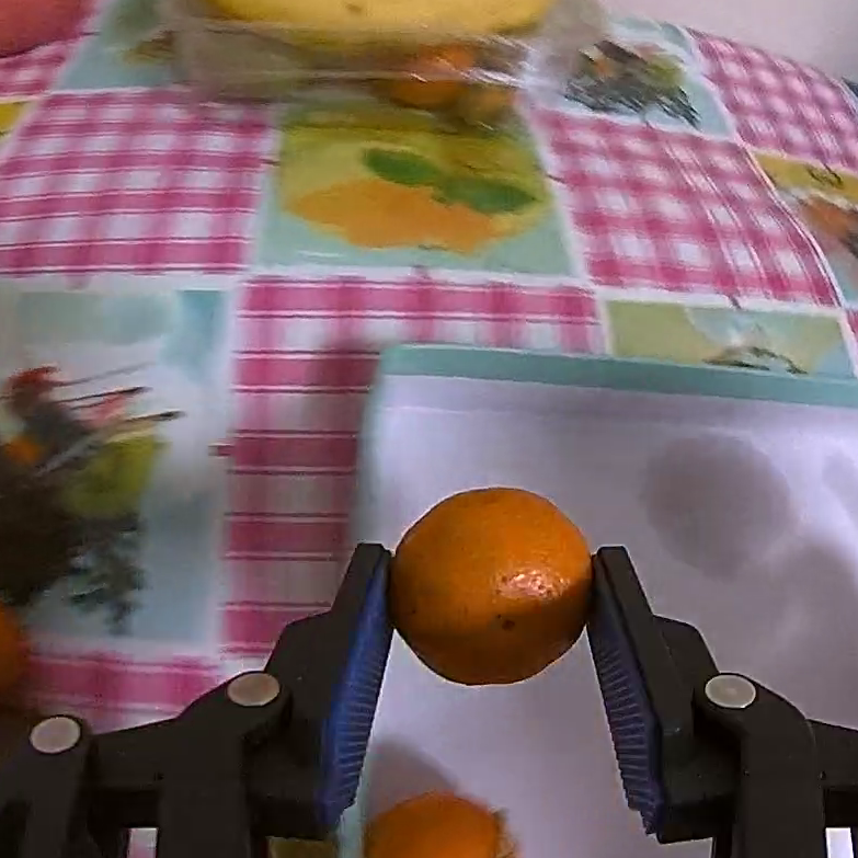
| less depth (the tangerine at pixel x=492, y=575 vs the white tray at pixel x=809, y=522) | the tangerine |
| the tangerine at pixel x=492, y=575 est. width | 3.2 cm |
